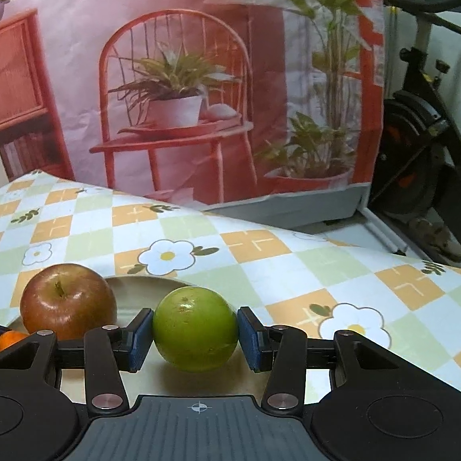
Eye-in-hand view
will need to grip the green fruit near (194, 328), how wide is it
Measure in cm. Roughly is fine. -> Roughly 4 cm.
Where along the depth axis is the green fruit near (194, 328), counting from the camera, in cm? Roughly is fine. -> Roughly 12 cm.
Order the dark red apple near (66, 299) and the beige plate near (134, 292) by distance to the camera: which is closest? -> The dark red apple.
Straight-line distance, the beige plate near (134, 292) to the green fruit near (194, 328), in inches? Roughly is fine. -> Roughly 4 in.
